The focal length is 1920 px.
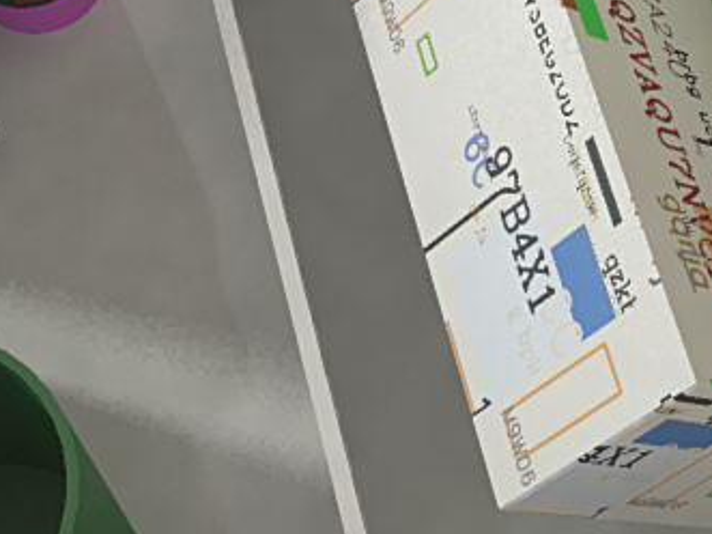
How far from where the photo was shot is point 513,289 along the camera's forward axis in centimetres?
43.4

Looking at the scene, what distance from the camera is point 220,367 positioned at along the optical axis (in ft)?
1.884

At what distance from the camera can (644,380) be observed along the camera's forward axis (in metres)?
0.401

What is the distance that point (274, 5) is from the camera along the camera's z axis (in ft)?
2.061

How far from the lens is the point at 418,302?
1.884ft

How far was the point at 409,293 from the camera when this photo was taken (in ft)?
1.889

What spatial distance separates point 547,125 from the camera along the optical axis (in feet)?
1.422

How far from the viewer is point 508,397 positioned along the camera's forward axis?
430 mm

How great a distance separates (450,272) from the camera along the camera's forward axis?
451mm
